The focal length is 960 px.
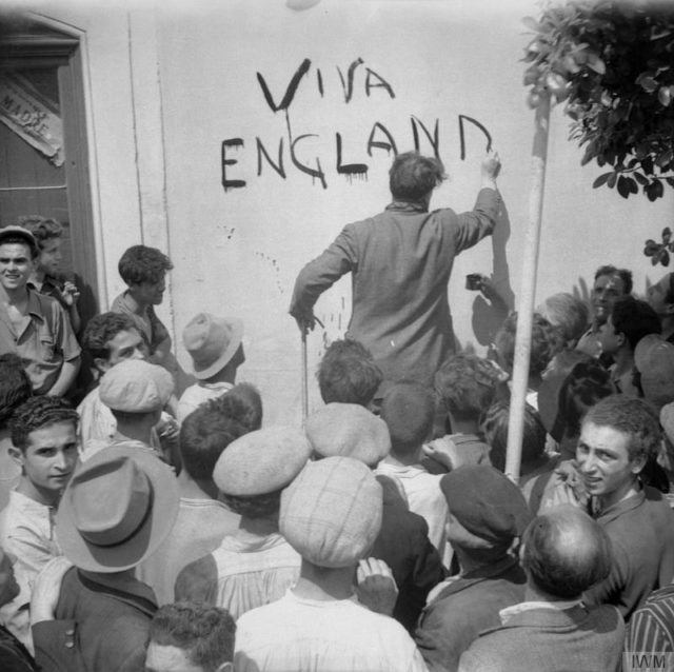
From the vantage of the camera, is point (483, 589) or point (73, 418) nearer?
point (483, 589)

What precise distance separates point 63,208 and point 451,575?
3724 mm

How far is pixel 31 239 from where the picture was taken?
5066 mm

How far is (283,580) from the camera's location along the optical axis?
3.00m

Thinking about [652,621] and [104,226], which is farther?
[104,226]

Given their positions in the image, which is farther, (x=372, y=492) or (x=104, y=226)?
(x=104, y=226)

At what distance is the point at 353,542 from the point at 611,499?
4.09ft

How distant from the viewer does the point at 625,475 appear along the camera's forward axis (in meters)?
3.32

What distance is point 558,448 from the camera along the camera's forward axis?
4.64 metres

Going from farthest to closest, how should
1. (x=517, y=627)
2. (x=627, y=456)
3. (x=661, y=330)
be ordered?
(x=661, y=330), (x=627, y=456), (x=517, y=627)

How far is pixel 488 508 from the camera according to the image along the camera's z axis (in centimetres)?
293

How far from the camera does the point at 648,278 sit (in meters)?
6.07

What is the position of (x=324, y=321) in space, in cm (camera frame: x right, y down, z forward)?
(-8, -9, 615)

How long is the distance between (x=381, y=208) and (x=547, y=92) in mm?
2558

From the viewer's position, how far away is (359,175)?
5.95 m

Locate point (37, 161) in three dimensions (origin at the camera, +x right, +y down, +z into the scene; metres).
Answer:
(-1.92, -1.12, 6.13)

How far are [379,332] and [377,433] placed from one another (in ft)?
6.27

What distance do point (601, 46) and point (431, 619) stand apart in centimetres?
209

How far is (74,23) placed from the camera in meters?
5.85

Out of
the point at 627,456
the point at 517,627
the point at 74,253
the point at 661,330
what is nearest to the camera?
the point at 517,627

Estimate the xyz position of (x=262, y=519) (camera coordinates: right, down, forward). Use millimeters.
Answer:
(-237, 586, 3049)

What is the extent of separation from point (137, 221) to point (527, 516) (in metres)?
3.76

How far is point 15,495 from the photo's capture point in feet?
11.5
